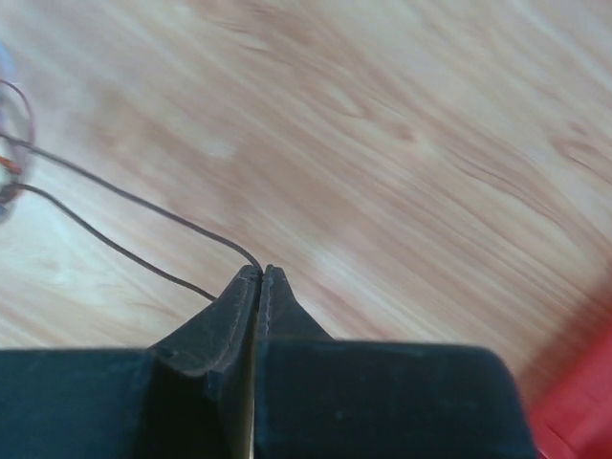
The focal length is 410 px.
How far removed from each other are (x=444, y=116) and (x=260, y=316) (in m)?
0.209

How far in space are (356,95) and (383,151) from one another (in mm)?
38

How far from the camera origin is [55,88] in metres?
0.232

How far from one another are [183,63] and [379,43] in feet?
0.383

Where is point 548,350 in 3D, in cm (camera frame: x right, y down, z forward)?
(16.6, 8.3, 29.6)

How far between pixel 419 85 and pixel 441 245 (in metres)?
0.101

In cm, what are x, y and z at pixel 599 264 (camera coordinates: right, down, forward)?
(19.3, 2.3, 28.6)

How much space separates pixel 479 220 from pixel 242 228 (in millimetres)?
152

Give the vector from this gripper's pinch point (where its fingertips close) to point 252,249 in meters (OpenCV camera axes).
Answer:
(-0.016, -0.005, 0.114)

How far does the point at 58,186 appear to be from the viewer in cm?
24.3

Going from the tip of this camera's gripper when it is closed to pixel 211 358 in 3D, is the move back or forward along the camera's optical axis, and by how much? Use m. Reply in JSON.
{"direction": "back", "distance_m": 0.081}

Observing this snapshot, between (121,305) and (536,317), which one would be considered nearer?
(121,305)

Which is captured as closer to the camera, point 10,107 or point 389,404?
point 389,404

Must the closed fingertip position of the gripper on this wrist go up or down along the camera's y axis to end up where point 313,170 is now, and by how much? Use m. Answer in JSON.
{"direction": "up", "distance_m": 0.054}

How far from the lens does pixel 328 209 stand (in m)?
0.262

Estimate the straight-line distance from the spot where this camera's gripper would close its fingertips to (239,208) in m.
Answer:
0.115

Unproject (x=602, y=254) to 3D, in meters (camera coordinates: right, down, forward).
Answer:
(0.195, 0.017, 0.285)

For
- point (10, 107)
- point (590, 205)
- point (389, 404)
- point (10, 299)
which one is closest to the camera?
point (389, 404)

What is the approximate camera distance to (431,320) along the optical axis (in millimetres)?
283

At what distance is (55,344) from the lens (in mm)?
263

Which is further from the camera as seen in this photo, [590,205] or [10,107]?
[590,205]

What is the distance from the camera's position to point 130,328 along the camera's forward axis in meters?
0.265

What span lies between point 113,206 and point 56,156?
0.045 meters

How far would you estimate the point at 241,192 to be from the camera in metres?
0.255

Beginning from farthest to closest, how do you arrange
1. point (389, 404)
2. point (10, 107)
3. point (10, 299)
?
point (10, 299) > point (10, 107) > point (389, 404)

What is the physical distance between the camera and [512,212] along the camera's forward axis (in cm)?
27.4

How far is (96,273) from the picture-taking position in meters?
0.256
